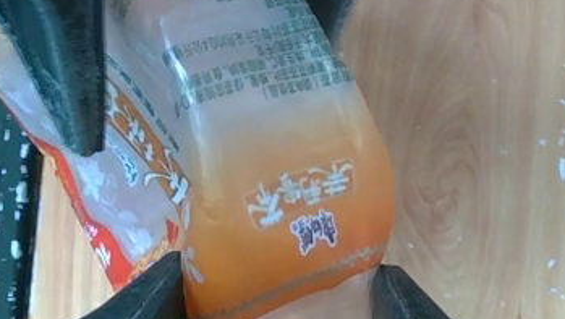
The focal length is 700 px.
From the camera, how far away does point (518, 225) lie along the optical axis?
27.4 cm

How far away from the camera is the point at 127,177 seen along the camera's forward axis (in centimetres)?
14.5

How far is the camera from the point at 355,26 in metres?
0.28

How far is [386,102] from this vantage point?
0.922ft

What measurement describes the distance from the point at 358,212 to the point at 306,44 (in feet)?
0.10

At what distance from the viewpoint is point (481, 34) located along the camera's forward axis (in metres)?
0.28

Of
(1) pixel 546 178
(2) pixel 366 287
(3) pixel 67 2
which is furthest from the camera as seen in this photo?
(1) pixel 546 178

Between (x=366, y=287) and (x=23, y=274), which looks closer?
(x=366, y=287)

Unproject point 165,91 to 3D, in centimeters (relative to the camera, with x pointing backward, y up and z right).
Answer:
(-11.8, 1.1, -1.9)

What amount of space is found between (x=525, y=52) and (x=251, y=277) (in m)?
0.20

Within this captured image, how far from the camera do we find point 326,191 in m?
0.12

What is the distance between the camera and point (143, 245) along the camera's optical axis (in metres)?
0.15

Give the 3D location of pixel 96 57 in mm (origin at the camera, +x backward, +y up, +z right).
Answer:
(-121, 17, -32)

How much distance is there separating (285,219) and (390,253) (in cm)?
16.5

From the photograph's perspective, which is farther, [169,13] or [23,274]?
[23,274]

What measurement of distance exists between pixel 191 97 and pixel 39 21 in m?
0.03

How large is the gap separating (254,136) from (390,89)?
6.74 inches

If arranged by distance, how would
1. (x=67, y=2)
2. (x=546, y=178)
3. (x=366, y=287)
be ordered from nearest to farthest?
(x=67, y=2) < (x=366, y=287) < (x=546, y=178)

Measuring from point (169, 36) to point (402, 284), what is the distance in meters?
0.06

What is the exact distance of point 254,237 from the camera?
0.388 feet

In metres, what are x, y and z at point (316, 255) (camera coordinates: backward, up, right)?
(-0.123, -0.017, 0.006)

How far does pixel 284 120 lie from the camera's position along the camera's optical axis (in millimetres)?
122

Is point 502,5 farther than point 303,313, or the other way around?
point 502,5
